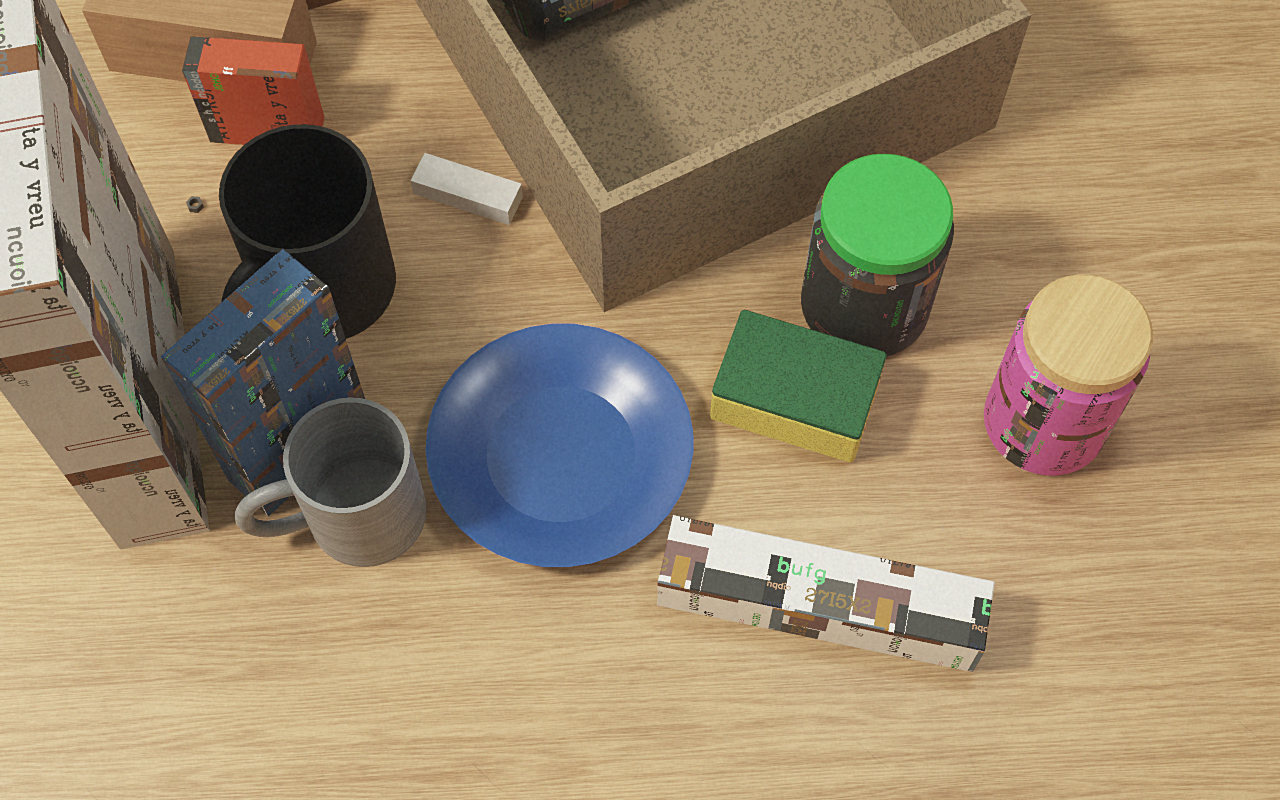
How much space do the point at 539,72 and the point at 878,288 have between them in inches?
12.53

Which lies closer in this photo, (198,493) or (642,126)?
(198,493)

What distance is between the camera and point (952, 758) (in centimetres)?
98.4

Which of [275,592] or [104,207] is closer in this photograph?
[104,207]

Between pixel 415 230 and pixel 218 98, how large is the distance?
0.497 feet

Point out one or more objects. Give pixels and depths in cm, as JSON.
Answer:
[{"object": "block", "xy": [467, 188], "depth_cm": 113.2}, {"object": "box", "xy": [263, 369], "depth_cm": 92.8}]

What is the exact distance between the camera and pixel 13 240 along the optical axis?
78.3cm

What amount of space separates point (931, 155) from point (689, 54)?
18.1cm

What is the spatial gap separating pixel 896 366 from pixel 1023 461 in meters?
0.102

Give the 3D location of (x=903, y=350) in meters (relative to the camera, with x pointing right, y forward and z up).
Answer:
(0.167, 1.098, 0.031)

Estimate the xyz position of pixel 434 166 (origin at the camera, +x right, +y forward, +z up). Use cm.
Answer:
(-13.5, 113.9, 15.4)

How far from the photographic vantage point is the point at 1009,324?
110.6cm

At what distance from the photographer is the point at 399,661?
1009 millimetres

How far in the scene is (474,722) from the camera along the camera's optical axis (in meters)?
0.993

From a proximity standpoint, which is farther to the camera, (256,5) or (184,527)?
(256,5)

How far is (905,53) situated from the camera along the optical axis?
1.196 meters

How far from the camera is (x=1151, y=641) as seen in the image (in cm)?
101.4

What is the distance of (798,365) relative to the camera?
1048mm
